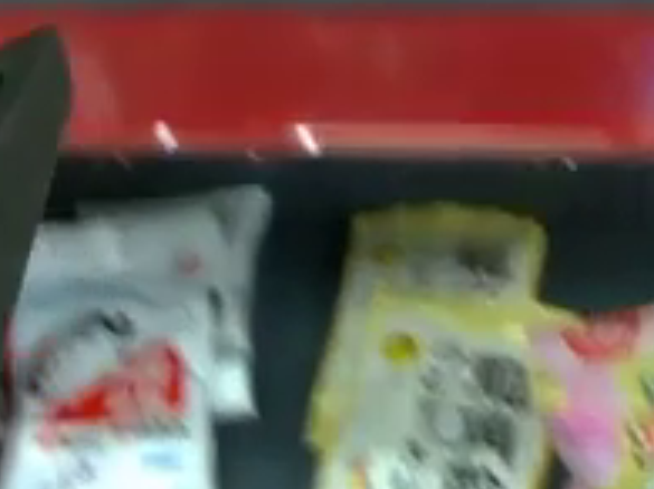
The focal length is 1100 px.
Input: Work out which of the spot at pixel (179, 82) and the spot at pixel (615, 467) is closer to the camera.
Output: the spot at pixel (179, 82)
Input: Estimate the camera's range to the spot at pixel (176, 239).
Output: about 29.6 inches
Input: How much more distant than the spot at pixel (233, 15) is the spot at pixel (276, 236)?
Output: about 19.5 inches
